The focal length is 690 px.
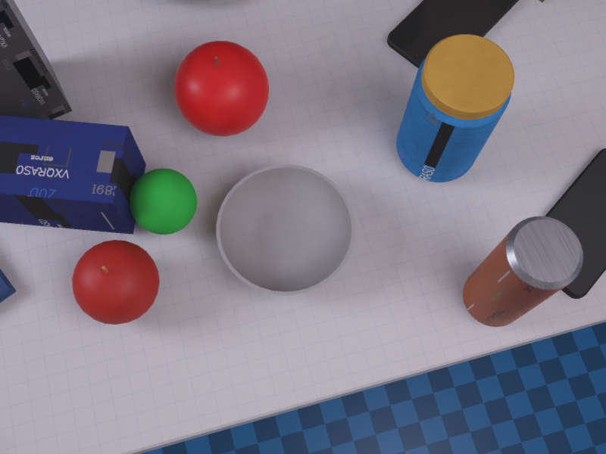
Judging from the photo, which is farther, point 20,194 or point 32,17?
point 32,17

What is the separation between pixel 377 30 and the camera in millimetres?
686

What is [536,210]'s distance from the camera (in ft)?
2.045

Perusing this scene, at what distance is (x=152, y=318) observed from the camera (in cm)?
58.3

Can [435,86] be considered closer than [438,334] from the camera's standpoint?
Yes

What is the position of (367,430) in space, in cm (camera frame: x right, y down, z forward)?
(11.2, 35.3, 118.9)

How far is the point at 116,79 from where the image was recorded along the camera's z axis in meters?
0.661

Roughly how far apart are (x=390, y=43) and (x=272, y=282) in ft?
0.881

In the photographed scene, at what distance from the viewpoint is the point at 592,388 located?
1.221 m

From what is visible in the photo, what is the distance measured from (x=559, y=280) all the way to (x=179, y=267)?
1.021 ft

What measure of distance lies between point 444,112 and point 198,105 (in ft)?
0.673

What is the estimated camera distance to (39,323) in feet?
1.904

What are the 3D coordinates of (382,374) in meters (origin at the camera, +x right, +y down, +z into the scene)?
(0.066, 0.122, 0.571)

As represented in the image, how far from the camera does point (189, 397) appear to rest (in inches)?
22.13

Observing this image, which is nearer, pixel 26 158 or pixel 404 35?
pixel 26 158

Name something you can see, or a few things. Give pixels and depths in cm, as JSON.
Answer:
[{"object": "jar", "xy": [454, 107], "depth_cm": 51.0}, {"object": "ball", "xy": [163, 201], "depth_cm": 56.1}, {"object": "bowl", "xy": [285, 229], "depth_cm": 60.8}, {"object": "can", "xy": [523, 271], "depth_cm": 46.4}]

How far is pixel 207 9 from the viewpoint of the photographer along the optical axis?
27.18 inches

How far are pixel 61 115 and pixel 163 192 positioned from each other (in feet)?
0.526
